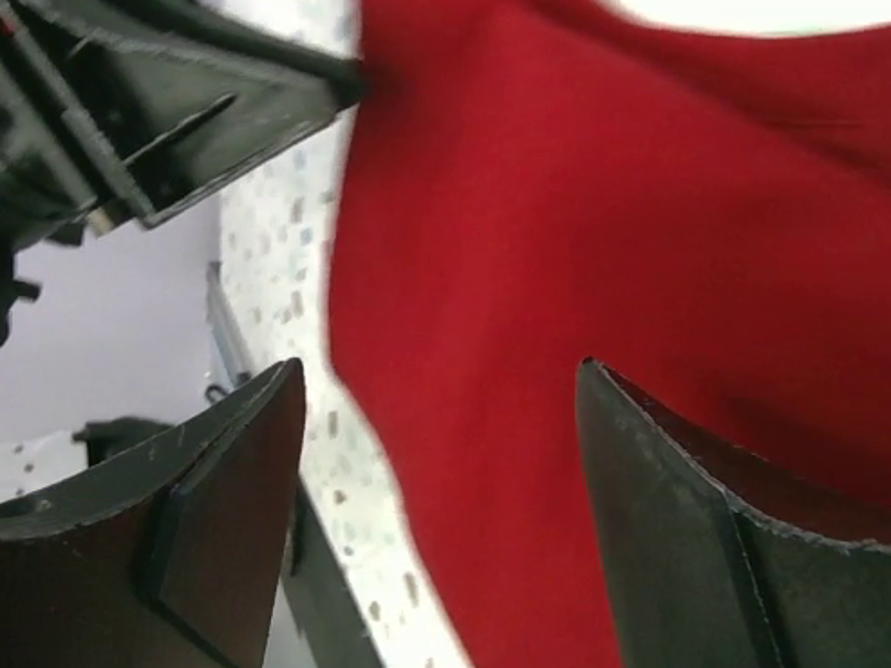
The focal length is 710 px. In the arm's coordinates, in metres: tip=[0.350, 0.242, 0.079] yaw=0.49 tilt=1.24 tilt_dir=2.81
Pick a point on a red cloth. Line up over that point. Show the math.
Red cloth: at (761, 226)
Where the gripper would land: (615, 357)
Error right in the image ~ 0.036 m
Error up in the image ~ 0.032 m
Image right, in the arm's axes = (cos(yaw), sin(yaw)) = (cos(0.49), sin(0.49)) = (0.882, 0.471)
Image up, in the arm's axes = (-sin(yaw), cos(yaw)) = (-0.471, 0.882)
Move = error right * image right + error up * image up = 0.036 * (0.882, 0.471) + 0.032 * (-0.471, 0.882) = (0.017, 0.045) m
Goal = tip + move = (0.350, 0.242) + (0.017, 0.045) = (0.367, 0.287) m
Length of the move = sqrt(0.017**2 + 0.045**2) = 0.048 m
Lined up already (within 0.02 m)? 0.048 >= 0.02, so no
